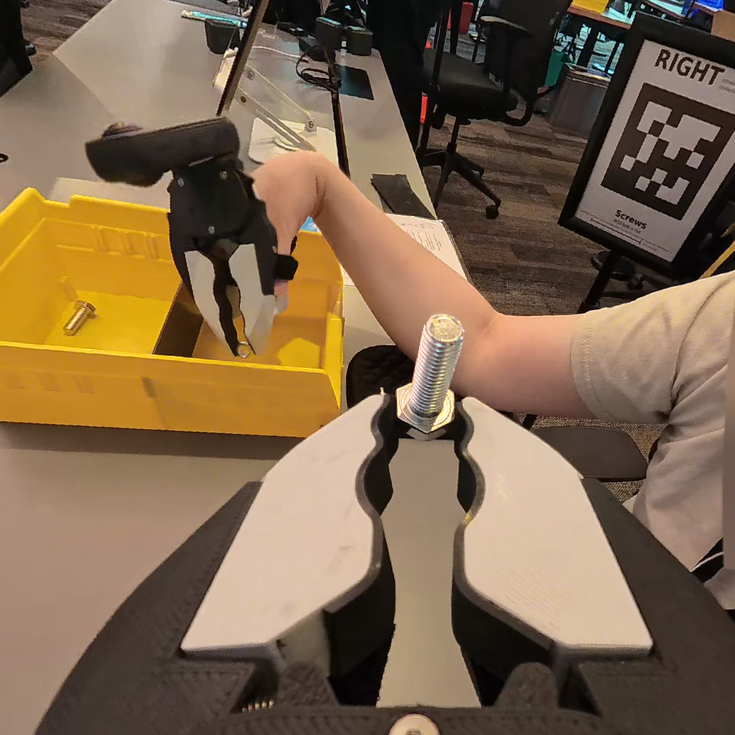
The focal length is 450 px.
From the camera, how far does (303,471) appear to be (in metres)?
0.097

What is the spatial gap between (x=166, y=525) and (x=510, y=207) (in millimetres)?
2689

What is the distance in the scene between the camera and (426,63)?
6.915ft

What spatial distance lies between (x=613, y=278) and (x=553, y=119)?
2298 mm

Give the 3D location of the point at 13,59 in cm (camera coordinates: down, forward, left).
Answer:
(-66.6, 125.2, 77.4)

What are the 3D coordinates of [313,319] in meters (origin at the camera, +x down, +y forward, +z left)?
(-0.050, 0.570, 0.058)

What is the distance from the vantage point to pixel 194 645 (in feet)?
0.205

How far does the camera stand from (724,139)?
0.641 metres

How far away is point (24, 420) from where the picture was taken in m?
0.414

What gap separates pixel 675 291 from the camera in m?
0.346

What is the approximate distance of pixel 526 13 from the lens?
215.4 centimetres

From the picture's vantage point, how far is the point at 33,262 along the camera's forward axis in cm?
48.6

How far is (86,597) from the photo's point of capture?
1.047 ft

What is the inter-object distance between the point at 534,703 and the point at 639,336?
1.205ft

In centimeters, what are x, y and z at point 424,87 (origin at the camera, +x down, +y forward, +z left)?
(-114.9, 208.3, -27.3)
